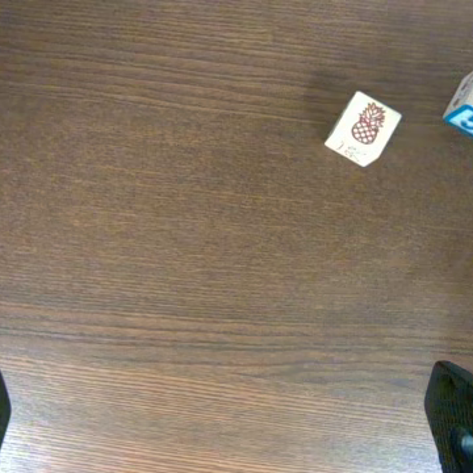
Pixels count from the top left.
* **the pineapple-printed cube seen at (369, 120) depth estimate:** 25.1 cm
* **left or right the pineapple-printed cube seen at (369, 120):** right
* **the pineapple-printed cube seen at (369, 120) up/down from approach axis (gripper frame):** up 2.4 cm
